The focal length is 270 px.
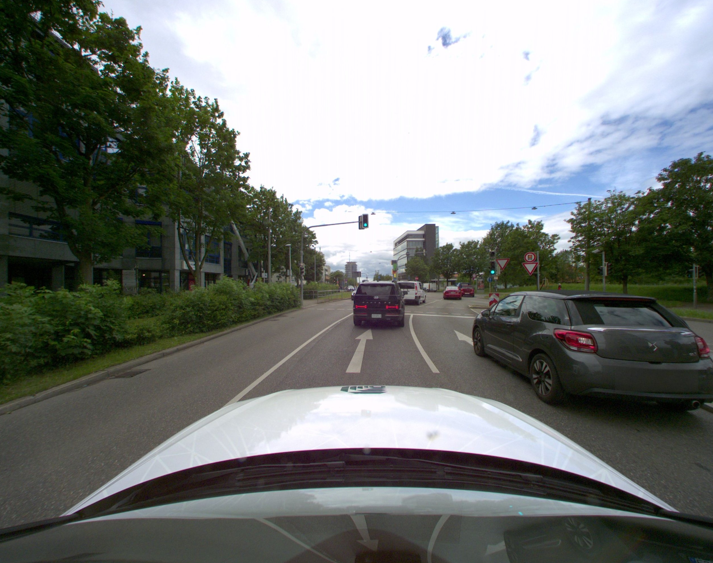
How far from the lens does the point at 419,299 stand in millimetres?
22128

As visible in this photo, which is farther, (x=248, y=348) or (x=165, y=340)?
(x=165, y=340)

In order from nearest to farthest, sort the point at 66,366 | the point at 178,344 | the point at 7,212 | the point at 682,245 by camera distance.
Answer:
the point at 66,366
the point at 178,344
the point at 7,212
the point at 682,245

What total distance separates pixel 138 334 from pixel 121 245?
23.6 feet

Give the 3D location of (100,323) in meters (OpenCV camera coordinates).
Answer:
(-5.58, 0.90, 6.02)

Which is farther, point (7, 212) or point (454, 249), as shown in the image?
point (454, 249)

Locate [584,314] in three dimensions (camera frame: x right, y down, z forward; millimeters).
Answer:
(2695, 383, 3220)

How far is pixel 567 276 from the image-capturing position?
2975 inches

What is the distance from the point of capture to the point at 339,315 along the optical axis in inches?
564

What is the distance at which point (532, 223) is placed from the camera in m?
36.7

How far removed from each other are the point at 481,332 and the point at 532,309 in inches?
70.3

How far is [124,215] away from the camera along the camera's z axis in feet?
42.8

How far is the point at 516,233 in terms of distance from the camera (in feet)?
124

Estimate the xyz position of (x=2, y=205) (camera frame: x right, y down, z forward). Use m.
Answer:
(-15.35, -3.24, 12.03)

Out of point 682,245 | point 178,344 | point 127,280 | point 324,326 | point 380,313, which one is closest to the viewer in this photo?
point 178,344

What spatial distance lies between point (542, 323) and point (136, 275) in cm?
2418

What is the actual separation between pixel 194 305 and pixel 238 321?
103 inches

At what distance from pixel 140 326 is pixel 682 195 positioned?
37697mm

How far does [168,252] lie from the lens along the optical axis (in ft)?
75.3

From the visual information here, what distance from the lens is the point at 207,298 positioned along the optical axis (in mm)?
9516

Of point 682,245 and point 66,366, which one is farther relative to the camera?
point 682,245

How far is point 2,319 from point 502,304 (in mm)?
8534

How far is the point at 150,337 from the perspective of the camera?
23.7 feet
